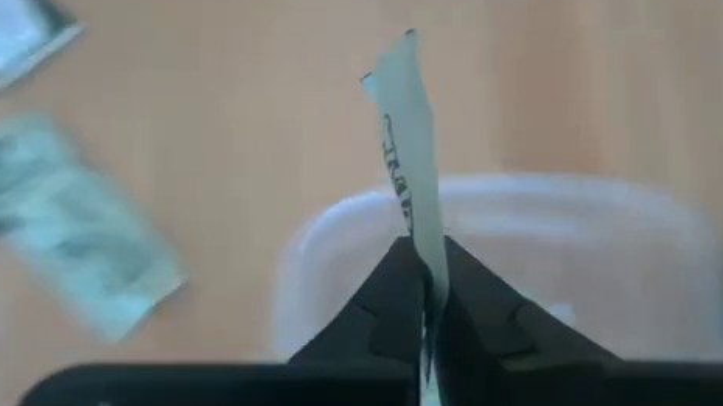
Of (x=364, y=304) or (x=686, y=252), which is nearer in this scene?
(x=364, y=304)

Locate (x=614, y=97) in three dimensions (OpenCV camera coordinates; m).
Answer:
(0.117, -0.049, 0.229)

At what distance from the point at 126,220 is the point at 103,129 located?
0.036m

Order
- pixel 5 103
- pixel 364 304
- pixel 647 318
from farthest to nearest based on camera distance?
1. pixel 647 318
2. pixel 5 103
3. pixel 364 304

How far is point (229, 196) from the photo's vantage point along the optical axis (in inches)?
7.68

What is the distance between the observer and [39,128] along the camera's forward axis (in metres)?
0.186

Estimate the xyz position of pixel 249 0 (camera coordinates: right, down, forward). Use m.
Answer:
(-0.047, -0.085, 0.210)

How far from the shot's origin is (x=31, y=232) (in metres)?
0.181

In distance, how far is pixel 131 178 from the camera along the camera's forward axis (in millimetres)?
191

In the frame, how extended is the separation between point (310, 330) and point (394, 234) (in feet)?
0.159

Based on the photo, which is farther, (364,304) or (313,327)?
(313,327)

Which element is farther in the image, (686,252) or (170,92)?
(686,252)

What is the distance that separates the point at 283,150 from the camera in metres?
0.201

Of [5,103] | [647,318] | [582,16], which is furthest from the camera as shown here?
[582,16]

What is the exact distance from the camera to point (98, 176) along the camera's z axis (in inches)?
7.43

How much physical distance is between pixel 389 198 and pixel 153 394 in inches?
6.72

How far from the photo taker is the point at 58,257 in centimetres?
18.1

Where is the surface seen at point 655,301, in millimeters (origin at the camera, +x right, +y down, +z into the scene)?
(126, 42, 213)

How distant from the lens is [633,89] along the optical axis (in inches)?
9.08

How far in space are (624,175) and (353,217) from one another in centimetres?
12.4

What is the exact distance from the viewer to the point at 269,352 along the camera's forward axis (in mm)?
187

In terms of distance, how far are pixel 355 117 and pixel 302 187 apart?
36 mm
